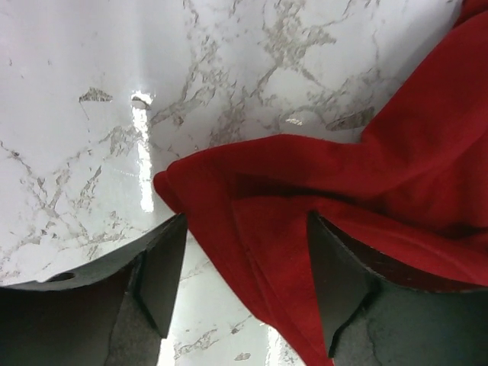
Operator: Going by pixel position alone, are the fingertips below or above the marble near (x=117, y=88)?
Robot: below
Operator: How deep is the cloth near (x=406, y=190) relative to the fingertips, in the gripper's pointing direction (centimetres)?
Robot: 2.0cm
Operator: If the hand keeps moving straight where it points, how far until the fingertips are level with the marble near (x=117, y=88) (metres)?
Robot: 0.040m
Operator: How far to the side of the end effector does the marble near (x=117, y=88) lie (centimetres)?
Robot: left 5.8cm
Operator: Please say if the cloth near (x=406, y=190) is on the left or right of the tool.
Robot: right
